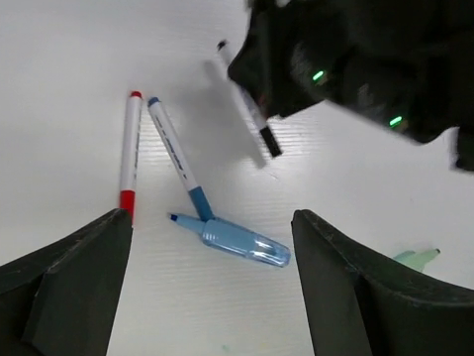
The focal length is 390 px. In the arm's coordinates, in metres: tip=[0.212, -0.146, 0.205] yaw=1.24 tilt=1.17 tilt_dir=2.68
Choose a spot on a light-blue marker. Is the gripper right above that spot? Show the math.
Light-blue marker: pixel (219, 233)
Where the gripper would land: (148, 250)
Offset right in the image ≈ 0.061 m
Offset up in the image ≈ 0.014 m
Image right, in the arm's axes = (cos(yaw), sin(yaw)) = (cos(1.24), sin(1.24)) = (0.325, 0.946)
Image up, in the arm's axes = (-sin(yaw), cos(yaw)) = (-0.946, 0.325)
Move = offset right × image right + offset up × image up = 0.061 × (0.325, 0.946) + 0.014 × (-0.946, 0.325) = (0.007, 0.062) m
New position = tip + move = (0.212, -0.146) + (0.007, 0.062) = (0.219, -0.084) m
Length of the move = √(0.007² + 0.062²) = 0.062 m
Lined up (within 0.02 m)? 0.062 ≥ 0.02, so no
